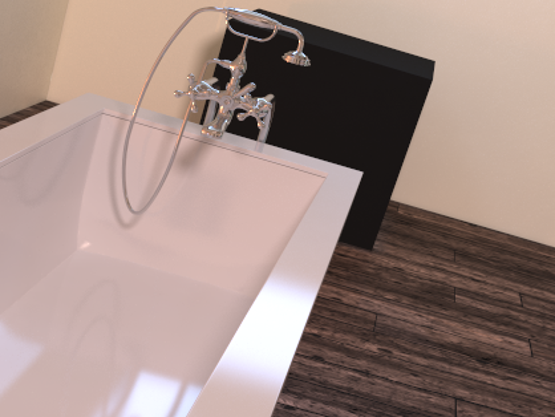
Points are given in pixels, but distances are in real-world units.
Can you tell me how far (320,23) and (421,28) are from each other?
50cm

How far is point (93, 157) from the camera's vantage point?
3.26 m

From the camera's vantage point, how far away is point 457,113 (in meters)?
6.02

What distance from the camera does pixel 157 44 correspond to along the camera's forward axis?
6.16 metres

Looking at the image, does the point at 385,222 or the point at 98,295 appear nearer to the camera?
the point at 98,295

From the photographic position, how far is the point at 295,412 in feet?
10.7

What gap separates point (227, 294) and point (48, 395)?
912 mm

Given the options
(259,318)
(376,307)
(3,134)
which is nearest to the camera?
(259,318)

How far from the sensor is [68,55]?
20.5 ft

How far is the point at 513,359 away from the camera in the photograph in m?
4.19

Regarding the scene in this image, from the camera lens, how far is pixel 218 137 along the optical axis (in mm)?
2933

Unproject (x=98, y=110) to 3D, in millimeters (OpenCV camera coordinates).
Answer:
(-464, -250, 3201)

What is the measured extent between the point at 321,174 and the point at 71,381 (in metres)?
1.05

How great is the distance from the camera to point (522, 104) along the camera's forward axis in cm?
597

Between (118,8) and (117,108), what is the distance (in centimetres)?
296

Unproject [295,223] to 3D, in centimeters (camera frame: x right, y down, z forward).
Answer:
(5, 4, 323)

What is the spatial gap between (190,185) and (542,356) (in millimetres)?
1728

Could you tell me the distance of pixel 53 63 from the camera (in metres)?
6.25

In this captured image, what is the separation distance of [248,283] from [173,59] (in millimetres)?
3127

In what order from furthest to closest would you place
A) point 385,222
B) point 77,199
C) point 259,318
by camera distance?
point 385,222 → point 77,199 → point 259,318

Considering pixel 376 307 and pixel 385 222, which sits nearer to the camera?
pixel 376 307

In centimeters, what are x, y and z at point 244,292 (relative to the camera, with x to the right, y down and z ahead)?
(-9, 23, 322)

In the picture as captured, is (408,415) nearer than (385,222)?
Yes
